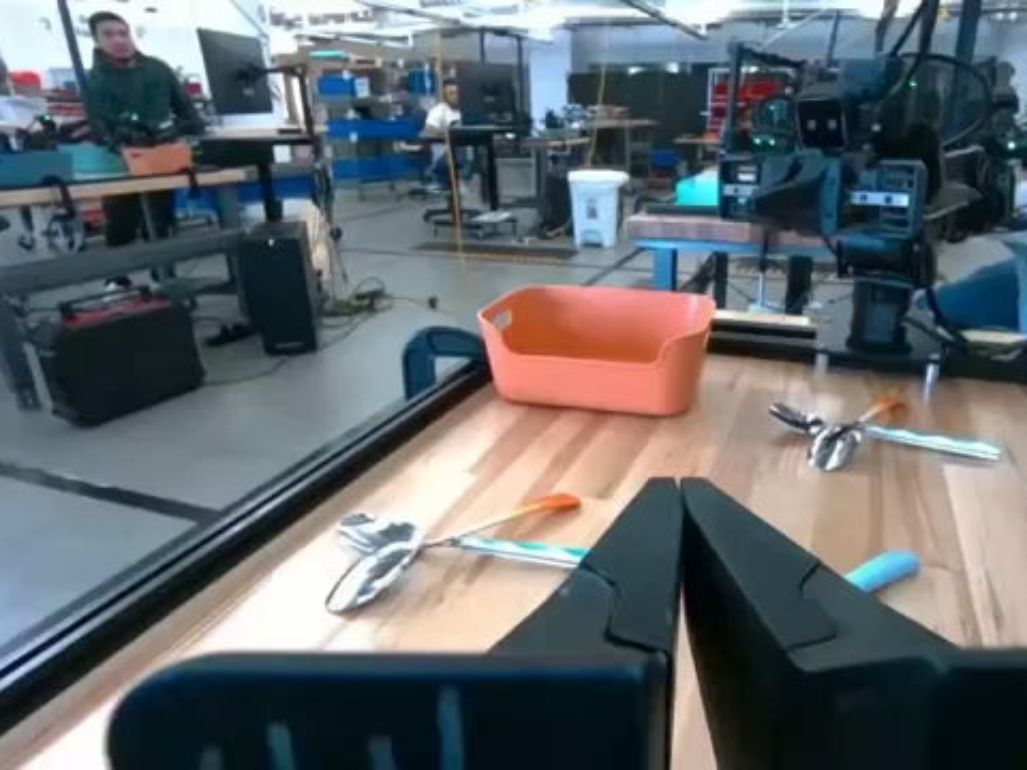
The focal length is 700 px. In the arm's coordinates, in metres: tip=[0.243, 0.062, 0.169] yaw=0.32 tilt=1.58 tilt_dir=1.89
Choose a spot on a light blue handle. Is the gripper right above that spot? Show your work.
Light blue handle: pixel (893, 565)
Going straight down, the gripper lands: below the picture
Gap right in the picture ≈ 0.144 m
Gap up in the picture ≈ 0.237 m
Picture right, in the arm's axes = (cos(yaw), sin(yaw)) = (cos(0.32), sin(0.32)) = (0.949, 0.315)
Picture up, in the arm's axes = (-sin(yaw), cos(yaw)) = (-0.315, 0.949)
Move = gap right × picture right + gap up × picture up = 0.144 × (0.949, 0.315) + 0.237 × (-0.315, 0.949) = (0.062, 0.270) m
Target = tip + move = (0.243, 0.062) + (0.062, 0.270) = (0.305, 0.332) m
Distance to move = √(0.062² + 0.270²) = 0.277 m
Lined up (within 0.02 m)? 0.277 ≥ 0.02, so no
